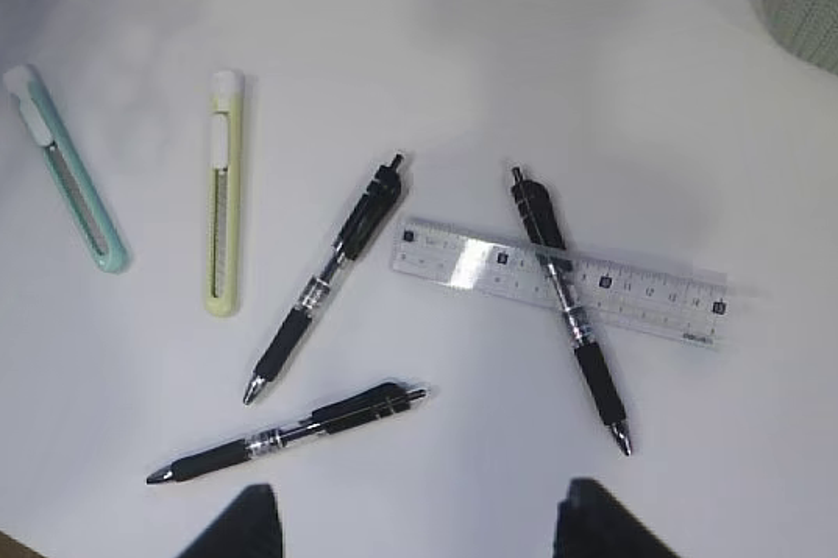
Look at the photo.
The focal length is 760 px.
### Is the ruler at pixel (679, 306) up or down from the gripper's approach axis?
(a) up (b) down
(b) down

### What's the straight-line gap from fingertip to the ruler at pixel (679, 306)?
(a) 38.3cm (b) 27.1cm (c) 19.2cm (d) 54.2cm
(b) 27.1cm

